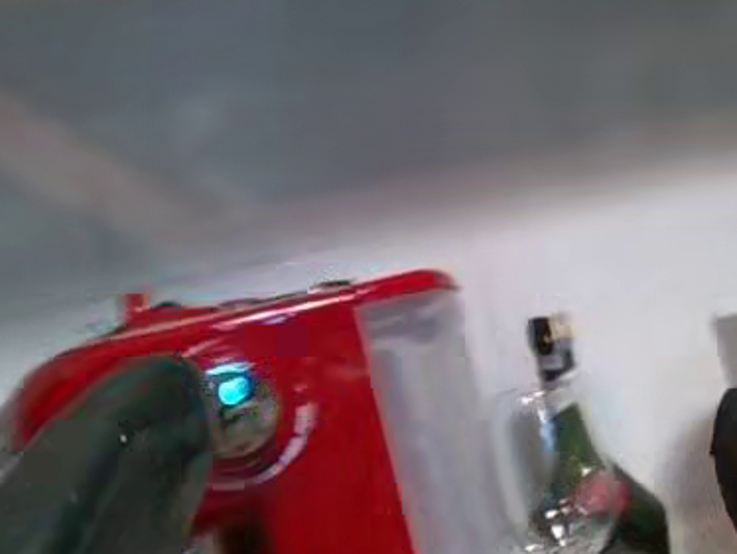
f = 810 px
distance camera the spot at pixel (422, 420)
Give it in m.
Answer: 0.407
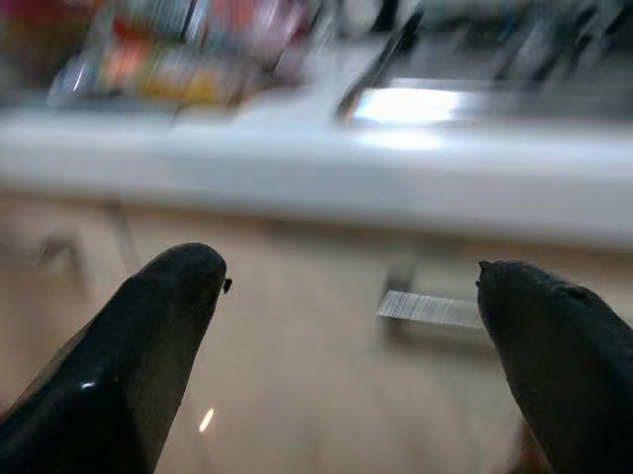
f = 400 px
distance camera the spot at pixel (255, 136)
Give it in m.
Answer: 0.211
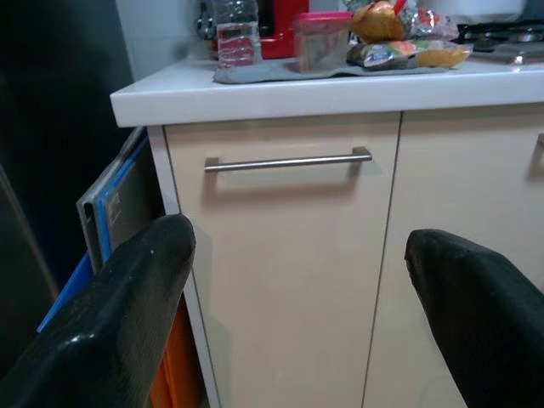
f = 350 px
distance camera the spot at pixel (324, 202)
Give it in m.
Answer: 0.474
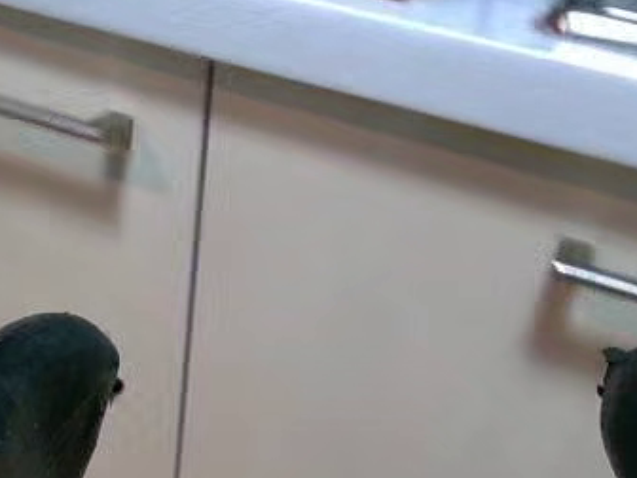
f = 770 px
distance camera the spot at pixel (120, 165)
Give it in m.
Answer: 0.432
